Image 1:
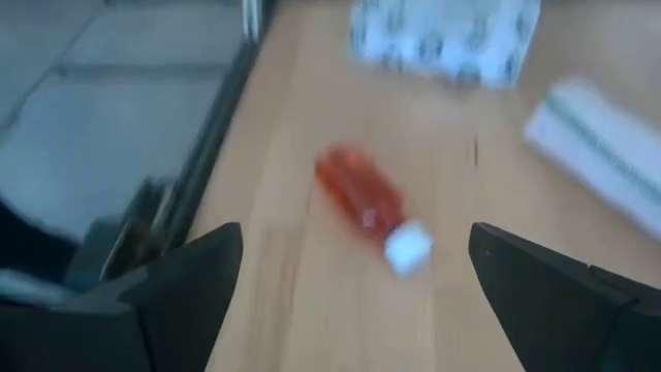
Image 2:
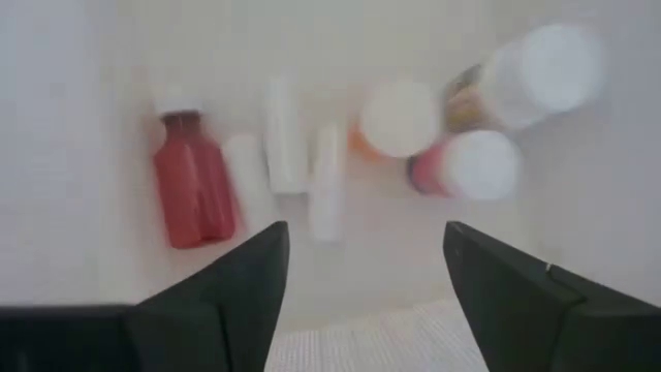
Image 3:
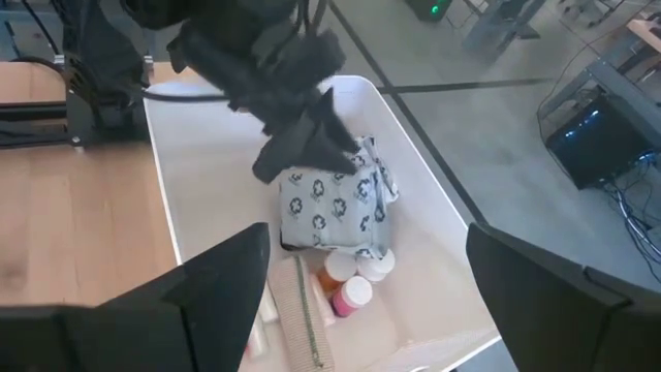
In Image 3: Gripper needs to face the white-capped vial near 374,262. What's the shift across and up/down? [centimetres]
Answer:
Slide 4.9cm right and 20.8cm down.
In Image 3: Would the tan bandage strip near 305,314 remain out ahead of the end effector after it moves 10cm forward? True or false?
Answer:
true
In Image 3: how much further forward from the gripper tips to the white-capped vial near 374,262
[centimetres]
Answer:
30.2cm or so.
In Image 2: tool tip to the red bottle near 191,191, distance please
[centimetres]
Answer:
I'd put it at 15.3cm.
